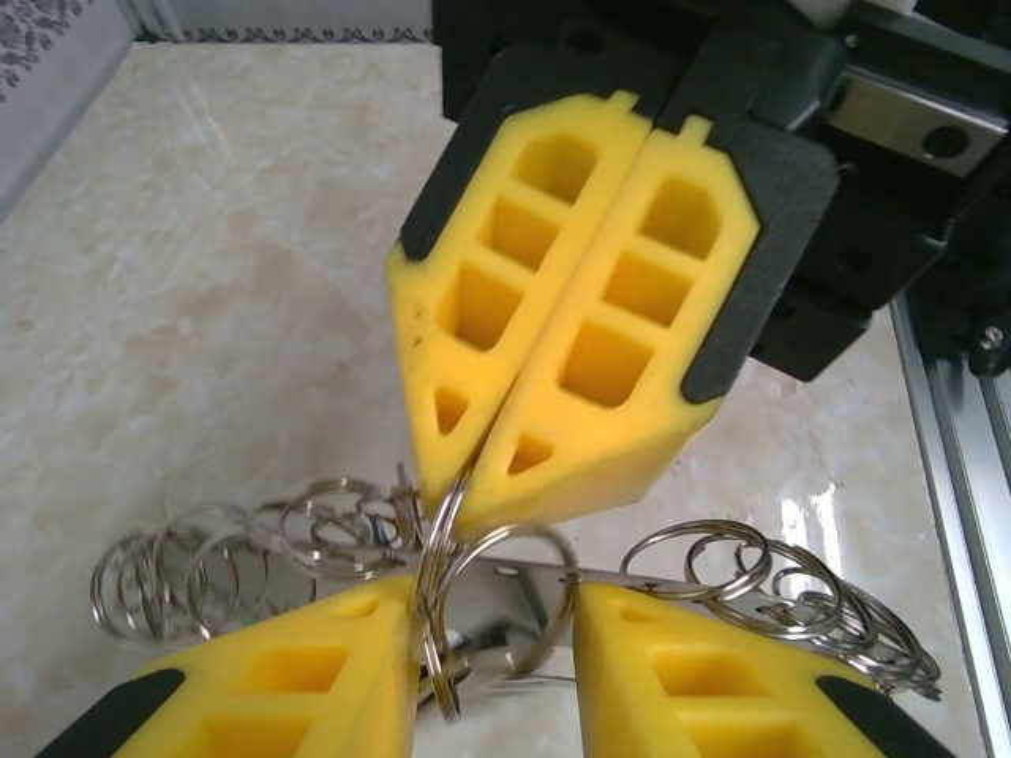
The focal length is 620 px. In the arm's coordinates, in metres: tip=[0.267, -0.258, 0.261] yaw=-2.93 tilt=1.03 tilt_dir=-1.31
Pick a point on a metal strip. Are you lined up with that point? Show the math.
Metal strip: pixel (959, 411)
Where the gripper would land, going straight down: (542, 731)
Error right in the image ~ 0.255 m
Error up in the image ~ 0.165 m
Image right, in the arm's axes = (cos(yaw), sin(yaw)) = (cos(-2.93), sin(-2.93)) = (-0.978, -0.210)
Image up, in the arm's axes = (-sin(yaw), cos(yaw)) = (0.210, -0.978)
Move = error right * image right + error up * image up = 0.255 * (-0.978, -0.210) + 0.165 * (0.210, -0.978) = (-0.215, -0.215) m
New position = tip + move = (0.267, -0.258) + (-0.215, -0.215) = (0.052, -0.473) m
Length of the move = sqrt((-0.215)**2 + (-0.215)**2) = 0.304 m
Lined up (within 0.02 m)? 0.304 >= 0.02, so no
